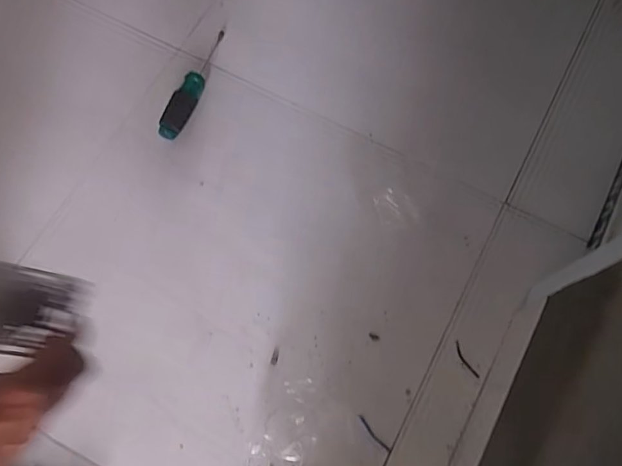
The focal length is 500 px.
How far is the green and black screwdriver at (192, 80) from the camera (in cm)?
65.5
